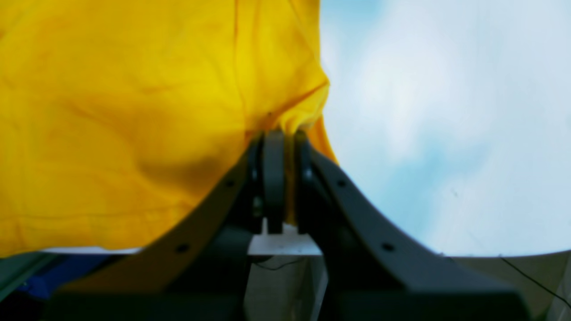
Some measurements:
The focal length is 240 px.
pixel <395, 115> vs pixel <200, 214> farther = Pixel <395, 115>
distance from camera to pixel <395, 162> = 5.9 inches
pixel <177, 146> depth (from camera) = 5.5 inches
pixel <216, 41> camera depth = 5.2 inches
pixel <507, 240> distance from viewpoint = 6.4 inches
